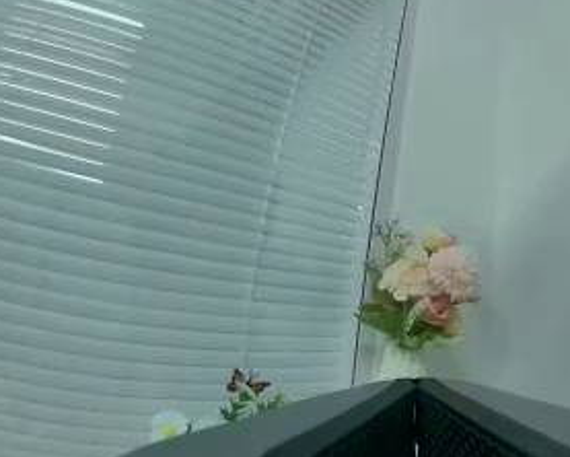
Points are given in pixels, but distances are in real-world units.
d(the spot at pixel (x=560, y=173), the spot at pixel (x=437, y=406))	58 centimeters
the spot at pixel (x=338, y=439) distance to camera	7 centimeters
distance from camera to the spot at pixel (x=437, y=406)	8 centimeters
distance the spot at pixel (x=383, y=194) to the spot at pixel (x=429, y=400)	41 centimeters
